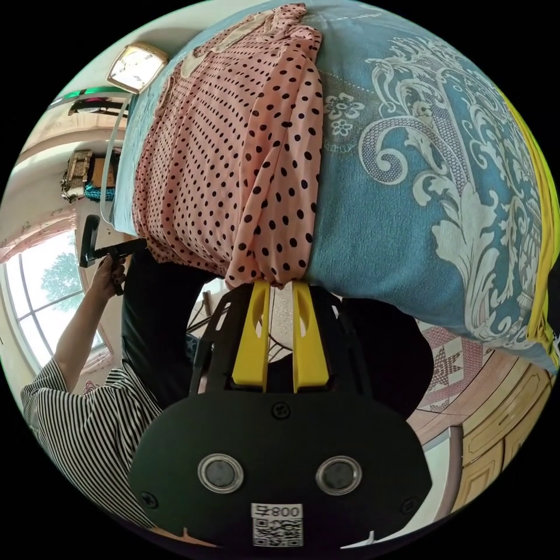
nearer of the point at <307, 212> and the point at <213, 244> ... the point at <307, 212>
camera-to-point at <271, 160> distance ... 13.1 centimetres
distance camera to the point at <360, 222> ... 12.7 centimetres
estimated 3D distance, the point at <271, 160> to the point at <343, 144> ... 7.0 centimetres
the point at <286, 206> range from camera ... 14.4 centimetres
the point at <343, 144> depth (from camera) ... 11.2 centimetres
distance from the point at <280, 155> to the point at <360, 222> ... 10.0 centimetres
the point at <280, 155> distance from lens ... 13.1 centimetres
